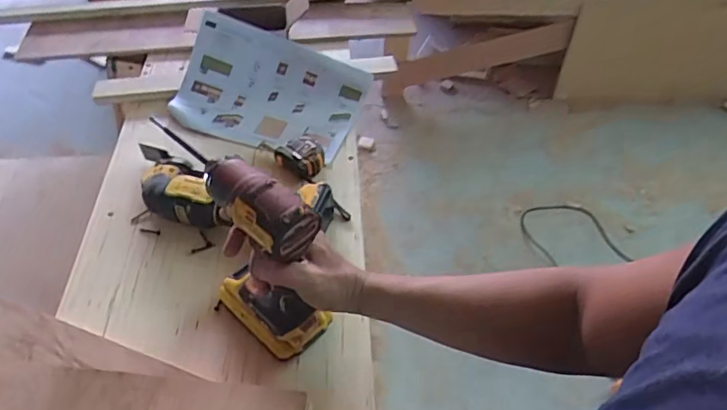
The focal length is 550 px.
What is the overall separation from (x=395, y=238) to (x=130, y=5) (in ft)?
3.707

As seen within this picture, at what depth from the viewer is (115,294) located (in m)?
0.672

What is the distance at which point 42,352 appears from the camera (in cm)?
61.5

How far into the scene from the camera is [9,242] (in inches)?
72.71

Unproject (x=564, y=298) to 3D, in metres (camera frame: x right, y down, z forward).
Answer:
(0.177, 0.083, 0.485)

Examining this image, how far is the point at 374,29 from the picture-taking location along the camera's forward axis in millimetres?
1086

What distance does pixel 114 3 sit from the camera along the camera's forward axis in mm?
1078

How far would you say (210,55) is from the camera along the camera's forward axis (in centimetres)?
90.8

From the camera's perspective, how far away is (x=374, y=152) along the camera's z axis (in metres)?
2.154

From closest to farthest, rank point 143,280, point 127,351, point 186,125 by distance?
1. point 127,351
2. point 143,280
3. point 186,125

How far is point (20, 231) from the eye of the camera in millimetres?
1847

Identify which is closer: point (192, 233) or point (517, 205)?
point (192, 233)

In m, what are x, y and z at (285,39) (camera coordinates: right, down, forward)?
(-0.129, -0.273, 0.909)

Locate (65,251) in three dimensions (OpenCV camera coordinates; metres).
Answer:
(-1.014, 0.158, 1.869)

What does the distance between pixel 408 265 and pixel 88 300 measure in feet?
4.423

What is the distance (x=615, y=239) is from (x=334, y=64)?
137.3 cm

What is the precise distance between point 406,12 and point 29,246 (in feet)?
5.010

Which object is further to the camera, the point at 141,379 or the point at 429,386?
the point at 429,386

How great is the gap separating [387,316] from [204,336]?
0.234 meters

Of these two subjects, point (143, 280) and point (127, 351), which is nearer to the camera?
point (127, 351)

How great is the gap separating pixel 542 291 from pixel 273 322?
28.3cm

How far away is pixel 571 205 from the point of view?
1.964 m

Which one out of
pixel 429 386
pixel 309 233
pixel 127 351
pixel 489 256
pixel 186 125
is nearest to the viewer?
pixel 309 233
